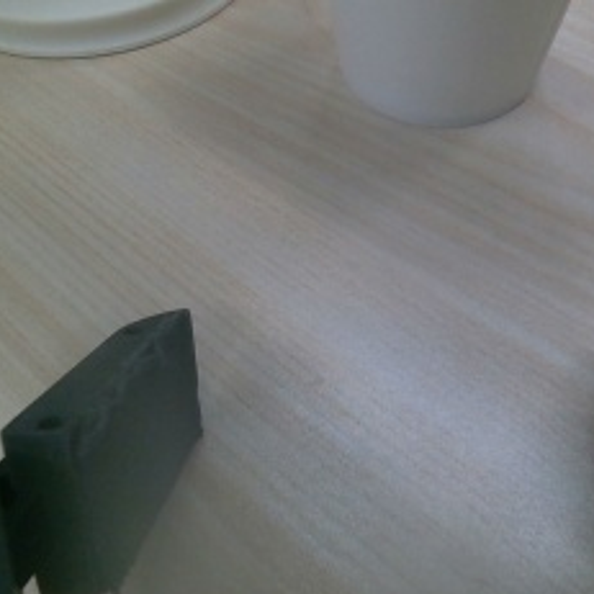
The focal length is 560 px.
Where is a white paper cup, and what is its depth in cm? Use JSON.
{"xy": [441, 57], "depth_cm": 12.3}
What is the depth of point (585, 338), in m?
0.112
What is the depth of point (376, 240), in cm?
12.4
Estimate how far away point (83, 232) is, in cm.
12.4
